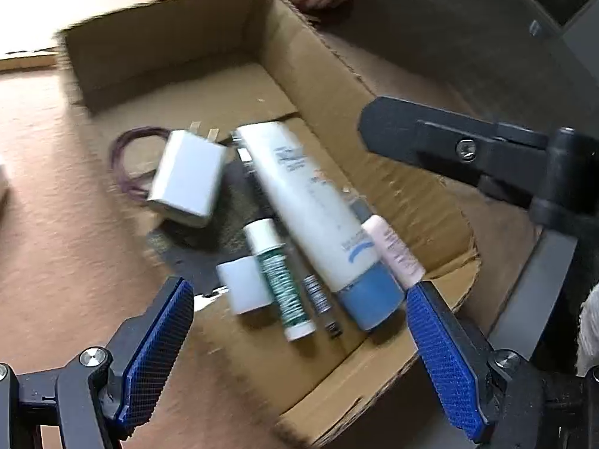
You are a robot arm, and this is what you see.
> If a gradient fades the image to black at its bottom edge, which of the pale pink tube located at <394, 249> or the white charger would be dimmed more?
the pale pink tube
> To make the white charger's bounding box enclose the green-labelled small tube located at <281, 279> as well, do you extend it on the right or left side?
right
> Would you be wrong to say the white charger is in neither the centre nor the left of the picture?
yes
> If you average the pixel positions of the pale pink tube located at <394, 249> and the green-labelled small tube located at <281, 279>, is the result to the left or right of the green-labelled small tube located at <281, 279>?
right
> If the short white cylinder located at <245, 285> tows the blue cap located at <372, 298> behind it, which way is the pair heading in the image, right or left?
left
